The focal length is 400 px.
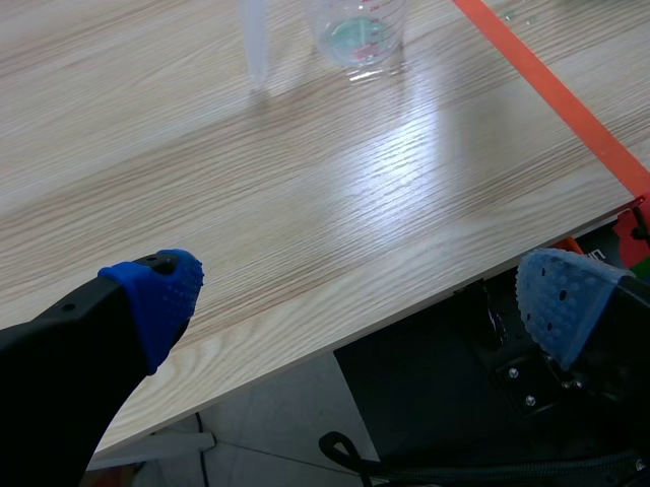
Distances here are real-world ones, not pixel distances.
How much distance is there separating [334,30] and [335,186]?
0.116 metres

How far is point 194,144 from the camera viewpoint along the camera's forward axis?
31.5cm

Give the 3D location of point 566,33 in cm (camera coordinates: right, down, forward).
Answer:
(18.7, -17.1, 31.1)

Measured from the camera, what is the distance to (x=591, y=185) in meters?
0.260

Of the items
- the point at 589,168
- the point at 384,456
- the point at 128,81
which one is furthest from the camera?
the point at 384,456

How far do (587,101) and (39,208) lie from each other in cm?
42.1

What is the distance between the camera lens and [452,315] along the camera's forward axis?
18.04 inches

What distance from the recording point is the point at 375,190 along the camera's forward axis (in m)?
0.279

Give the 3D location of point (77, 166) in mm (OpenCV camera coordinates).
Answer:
(-204, -69, 322)

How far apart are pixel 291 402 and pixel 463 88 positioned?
2.511ft

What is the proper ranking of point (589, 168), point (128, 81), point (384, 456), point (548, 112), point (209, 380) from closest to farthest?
point (209, 380), point (589, 168), point (548, 112), point (128, 81), point (384, 456)

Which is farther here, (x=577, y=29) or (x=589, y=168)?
(x=577, y=29)

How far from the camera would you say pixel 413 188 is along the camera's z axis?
27.6 cm

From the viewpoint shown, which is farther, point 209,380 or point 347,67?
point 347,67

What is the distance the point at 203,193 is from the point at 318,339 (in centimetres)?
14.0

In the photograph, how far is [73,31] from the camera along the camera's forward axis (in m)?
0.389

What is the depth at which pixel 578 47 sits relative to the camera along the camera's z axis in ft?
0.999

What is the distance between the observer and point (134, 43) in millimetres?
371

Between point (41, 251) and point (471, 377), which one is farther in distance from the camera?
point (471, 377)

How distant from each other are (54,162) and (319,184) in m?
0.224

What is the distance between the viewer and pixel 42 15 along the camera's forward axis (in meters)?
0.405

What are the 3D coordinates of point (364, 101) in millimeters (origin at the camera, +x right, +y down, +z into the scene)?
(28, -117, 311)

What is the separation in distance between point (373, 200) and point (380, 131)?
0.194ft
